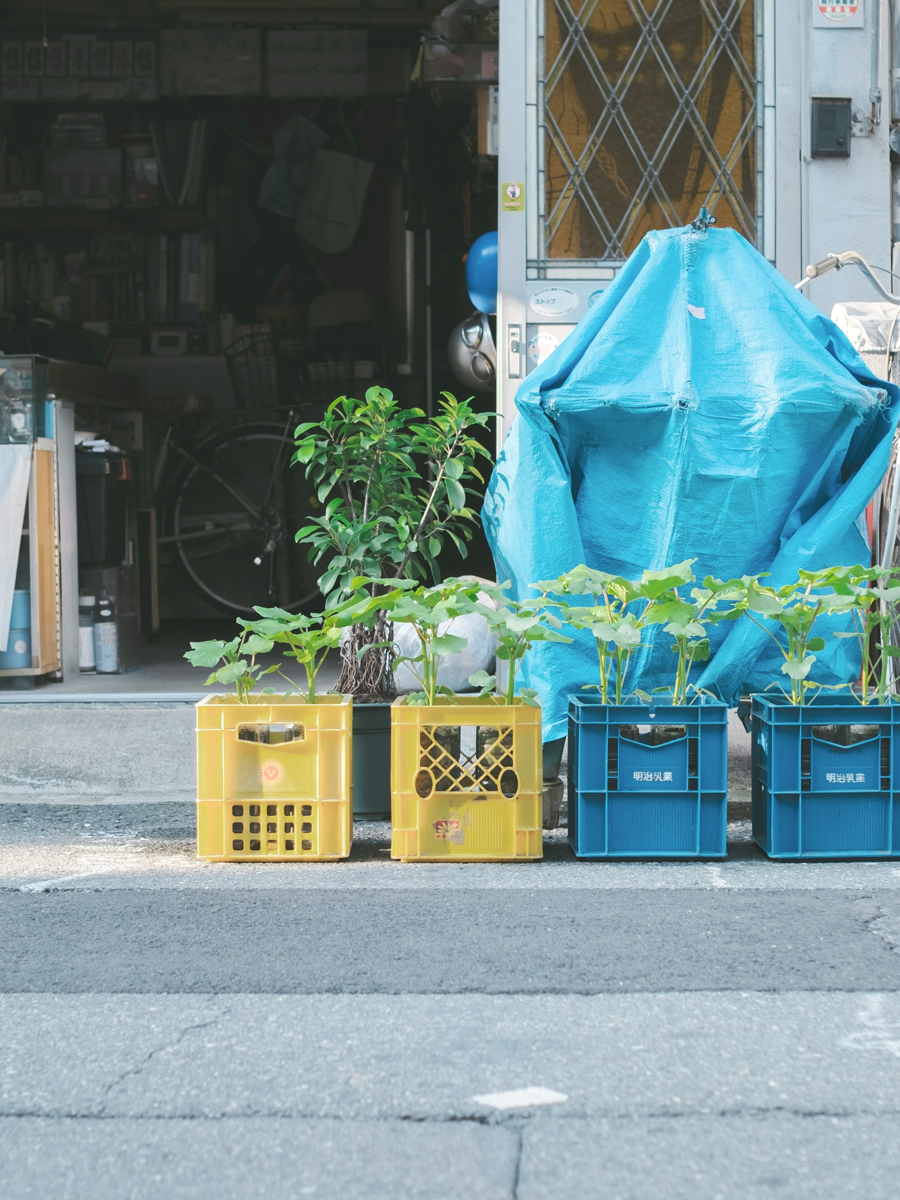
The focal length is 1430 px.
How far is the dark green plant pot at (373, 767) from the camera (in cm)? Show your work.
Endpoints: (371, 702), (371, 819)
Real size ≈ 38.8 cm
Size in pixels = 819 - 702 = 117 px
Depth = focal length × real size / size in pixels = 1430 × 38.8 / 117 = 474.2 cm
